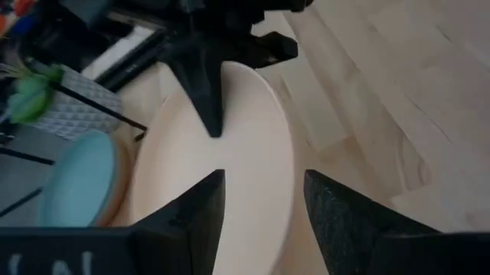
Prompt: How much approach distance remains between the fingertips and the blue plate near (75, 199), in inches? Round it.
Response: 10 in

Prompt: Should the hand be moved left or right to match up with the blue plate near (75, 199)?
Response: left

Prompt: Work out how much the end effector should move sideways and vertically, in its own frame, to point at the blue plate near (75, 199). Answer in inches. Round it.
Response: 12 in left, 7 in down

